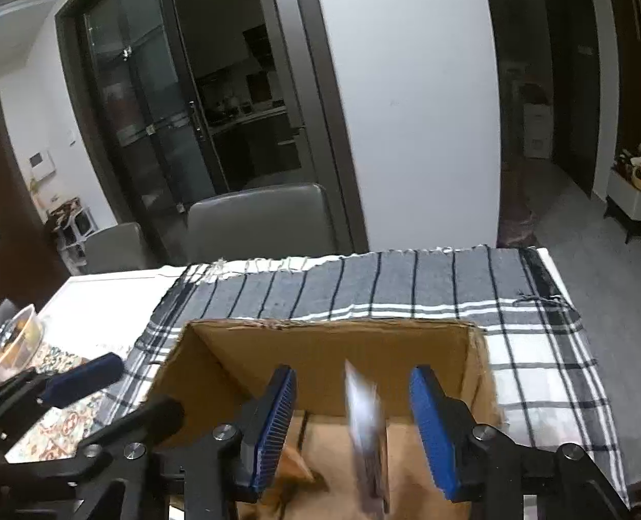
Could you work out the distance between the surface at (516, 389) and the narrow snack bar located at (367, 441)?
1. 16.8 cm 2. 10.8 cm 3. 41.1 cm 4. 26.3 cm
Answer: 4
If I'm looking through this camera, how far away is the surface at (194, 114)?
1. 60.9 cm 2. 133.1 cm
Answer: 2
More than 6 cm between the camera and the narrow snack bar located at (367, 441)?
1. Yes 2. No
Answer: 1
